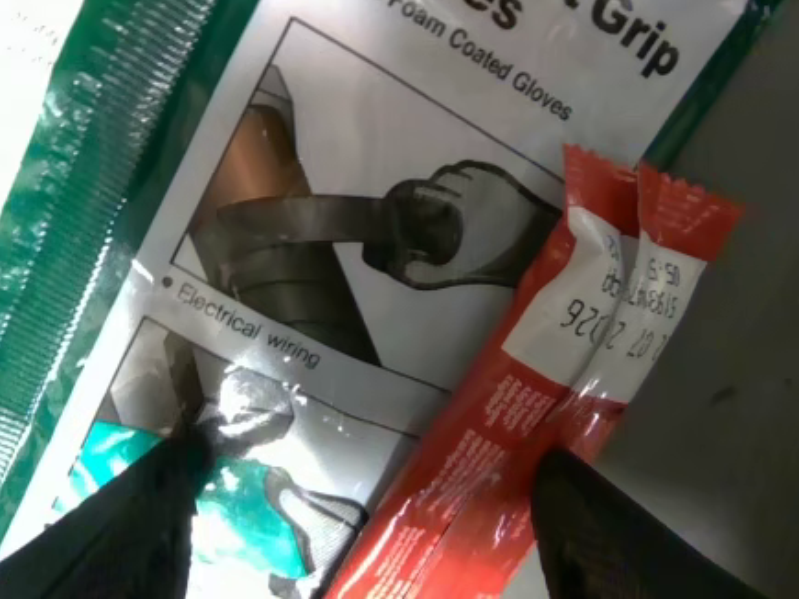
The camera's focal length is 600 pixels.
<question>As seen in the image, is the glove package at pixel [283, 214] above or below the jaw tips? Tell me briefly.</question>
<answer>The glove package at pixel [283, 214] appears above the jaw tips in the image.</answer>
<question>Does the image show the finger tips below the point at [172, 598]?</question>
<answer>No.</answer>
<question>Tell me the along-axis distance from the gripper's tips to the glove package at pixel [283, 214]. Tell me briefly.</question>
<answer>About 0.01 metres.</answer>
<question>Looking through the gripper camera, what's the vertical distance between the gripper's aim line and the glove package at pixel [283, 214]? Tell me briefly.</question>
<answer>0.04 metres up relative to the gripper axis.</answer>
